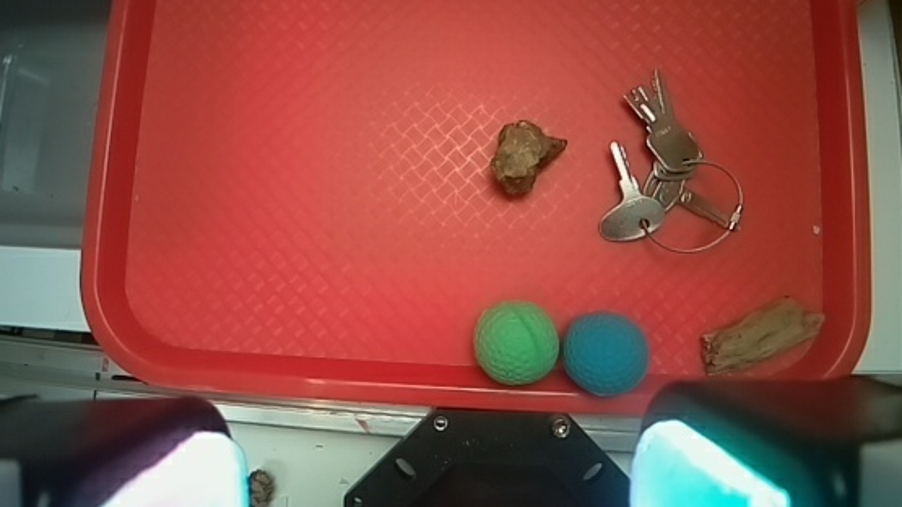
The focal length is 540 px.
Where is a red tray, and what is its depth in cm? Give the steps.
Location: (317, 21)
Edge pixels: (99, 110), (864, 149)
Apparent size = sqrt((864 - 99)^2 + (149 - 110)^2) = 766 px
Physical size: about 42.3 cm
Depth = focal length * physical size / apparent size = 540 * 42.3 / 766 = 29.8 cm
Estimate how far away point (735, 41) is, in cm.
29.6
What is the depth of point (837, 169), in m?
0.279
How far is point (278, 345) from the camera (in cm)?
28.7
